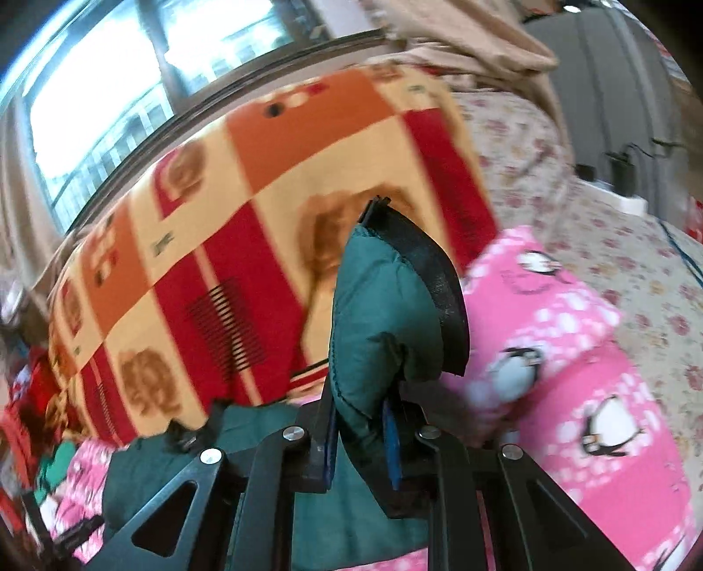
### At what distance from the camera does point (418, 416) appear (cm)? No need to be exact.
8

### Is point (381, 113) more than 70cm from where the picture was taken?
No

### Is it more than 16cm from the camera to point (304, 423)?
No

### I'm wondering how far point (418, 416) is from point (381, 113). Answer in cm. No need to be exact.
40

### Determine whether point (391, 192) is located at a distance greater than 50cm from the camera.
No

